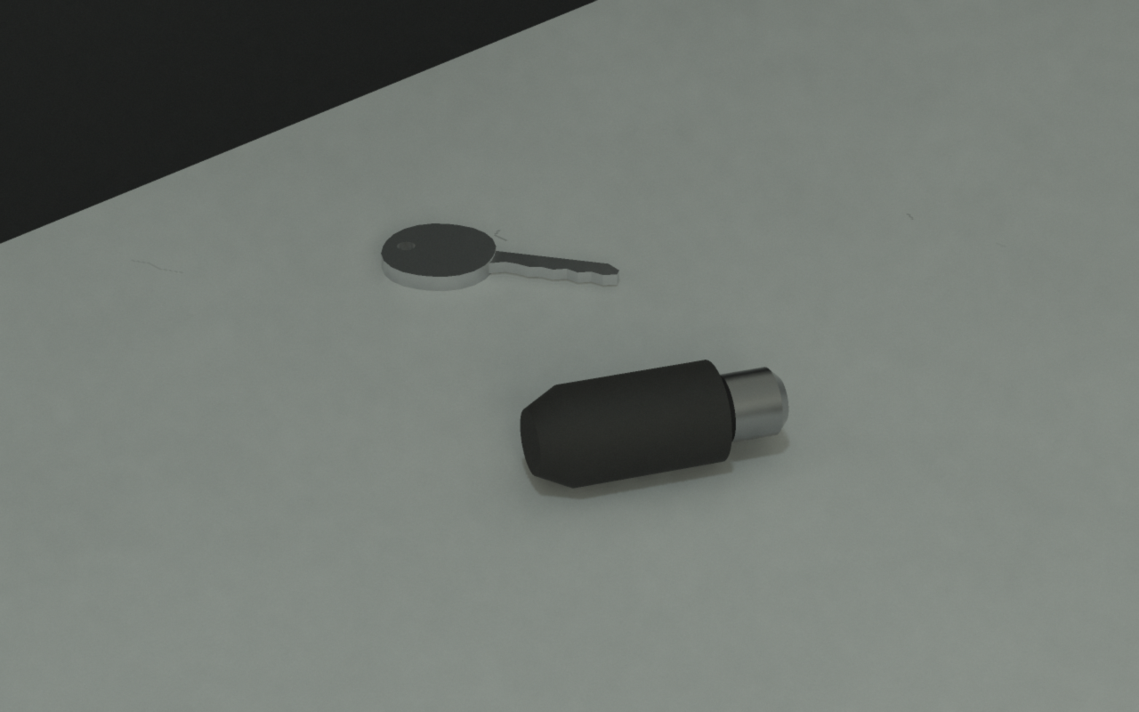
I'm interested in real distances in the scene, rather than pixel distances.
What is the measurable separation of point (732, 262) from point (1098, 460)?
108 mm

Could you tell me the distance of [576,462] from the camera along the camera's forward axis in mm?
561

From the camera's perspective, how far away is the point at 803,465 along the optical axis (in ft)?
1.902

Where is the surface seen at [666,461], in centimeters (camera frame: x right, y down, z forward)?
(1.9, 2.0, 56.8)

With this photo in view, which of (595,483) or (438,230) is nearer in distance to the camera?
(595,483)

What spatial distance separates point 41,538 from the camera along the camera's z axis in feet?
1.830

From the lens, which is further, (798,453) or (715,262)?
(715,262)

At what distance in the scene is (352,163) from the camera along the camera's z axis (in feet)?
2.287

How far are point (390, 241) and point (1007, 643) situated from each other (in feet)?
0.625

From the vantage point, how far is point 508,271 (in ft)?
2.127

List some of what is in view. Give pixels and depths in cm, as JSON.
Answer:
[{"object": "key", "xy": [472, 260], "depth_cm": 64.7}]

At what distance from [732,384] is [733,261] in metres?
0.084

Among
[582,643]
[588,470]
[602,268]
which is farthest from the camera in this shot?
[602,268]

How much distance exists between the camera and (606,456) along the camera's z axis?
56.2 centimetres

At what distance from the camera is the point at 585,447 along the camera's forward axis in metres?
0.560

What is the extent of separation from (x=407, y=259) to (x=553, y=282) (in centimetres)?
3.3

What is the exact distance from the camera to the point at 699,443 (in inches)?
22.36

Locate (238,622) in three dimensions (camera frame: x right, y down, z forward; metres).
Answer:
(-0.060, 0.049, 0.533)
